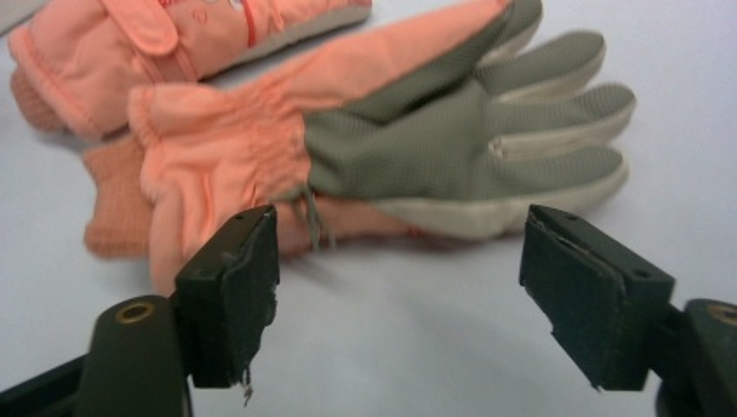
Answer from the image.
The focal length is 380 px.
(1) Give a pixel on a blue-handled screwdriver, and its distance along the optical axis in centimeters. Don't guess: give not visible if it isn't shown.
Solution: not visible
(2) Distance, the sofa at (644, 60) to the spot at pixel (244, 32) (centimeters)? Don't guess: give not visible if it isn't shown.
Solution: not visible
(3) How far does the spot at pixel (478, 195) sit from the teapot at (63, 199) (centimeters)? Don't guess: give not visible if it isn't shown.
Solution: not visible
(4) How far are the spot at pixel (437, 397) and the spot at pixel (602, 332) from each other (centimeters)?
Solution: Approximately 7.5 cm.
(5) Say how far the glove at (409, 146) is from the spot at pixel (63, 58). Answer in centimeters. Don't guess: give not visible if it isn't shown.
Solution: Approximately 17.3 cm.
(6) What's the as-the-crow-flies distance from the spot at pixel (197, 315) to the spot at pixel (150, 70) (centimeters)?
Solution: Approximately 17.0 cm.
